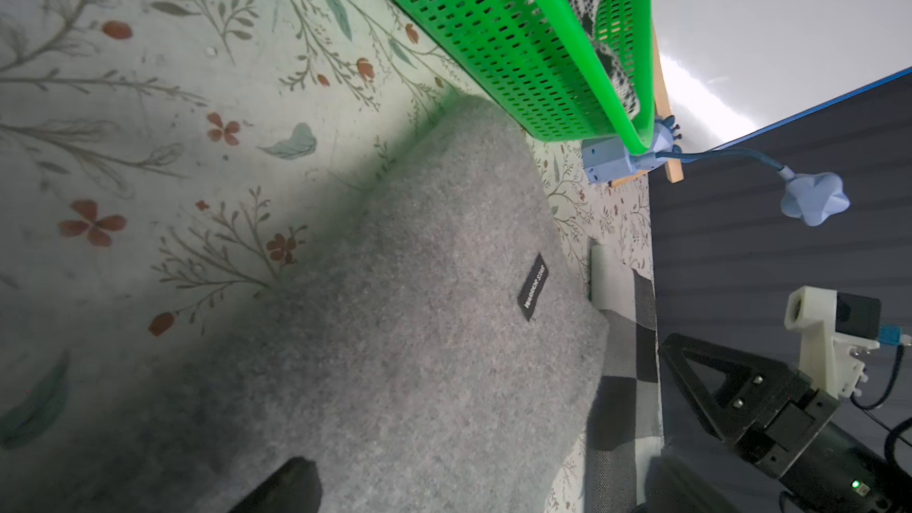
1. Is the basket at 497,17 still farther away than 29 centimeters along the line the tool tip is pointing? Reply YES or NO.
NO.
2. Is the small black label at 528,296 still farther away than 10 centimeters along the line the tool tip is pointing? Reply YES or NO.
YES.
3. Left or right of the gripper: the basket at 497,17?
Right.
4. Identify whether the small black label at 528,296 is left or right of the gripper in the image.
Right.
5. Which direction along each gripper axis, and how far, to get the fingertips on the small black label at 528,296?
Right: 3.3 centimeters / down: 2.7 centimeters / forward: 13.8 centimeters.
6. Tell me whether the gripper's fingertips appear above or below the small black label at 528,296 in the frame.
Below.
